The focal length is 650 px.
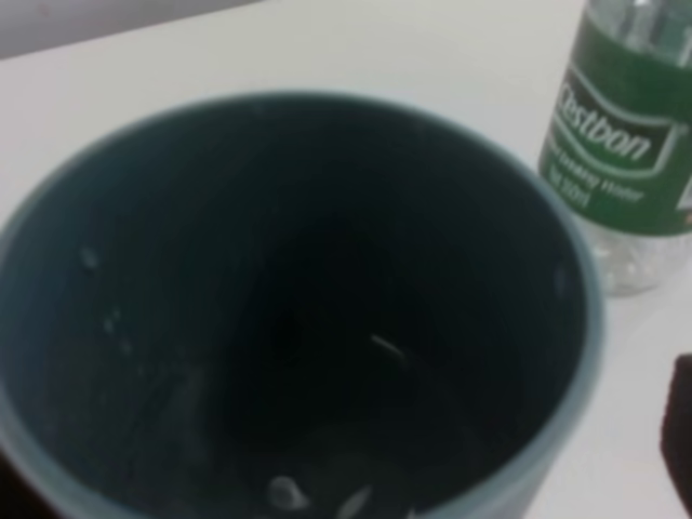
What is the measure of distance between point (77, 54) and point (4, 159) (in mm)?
89

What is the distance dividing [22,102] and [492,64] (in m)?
0.22

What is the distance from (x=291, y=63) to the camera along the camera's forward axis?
1.056ft

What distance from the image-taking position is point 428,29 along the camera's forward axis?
0.36 metres

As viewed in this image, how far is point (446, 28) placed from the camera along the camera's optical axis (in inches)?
14.16

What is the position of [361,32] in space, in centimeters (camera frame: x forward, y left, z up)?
(35.2, -0.5, 12.3)

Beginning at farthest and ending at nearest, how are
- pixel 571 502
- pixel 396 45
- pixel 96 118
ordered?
pixel 396 45 > pixel 96 118 > pixel 571 502

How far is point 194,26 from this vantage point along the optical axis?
346mm

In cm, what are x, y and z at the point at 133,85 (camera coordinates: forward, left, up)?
(29.6, 9.8, 8.0)

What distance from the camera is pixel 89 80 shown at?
29.7cm

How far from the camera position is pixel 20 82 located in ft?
0.96

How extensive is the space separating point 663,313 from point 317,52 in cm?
20.9

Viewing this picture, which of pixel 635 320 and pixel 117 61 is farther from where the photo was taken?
pixel 117 61

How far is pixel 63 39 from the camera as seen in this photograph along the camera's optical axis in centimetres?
34.4

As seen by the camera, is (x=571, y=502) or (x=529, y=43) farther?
(x=529, y=43)

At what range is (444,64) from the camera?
0.33 m

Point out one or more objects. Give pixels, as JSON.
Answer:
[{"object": "bottle", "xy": [627, 142]}]
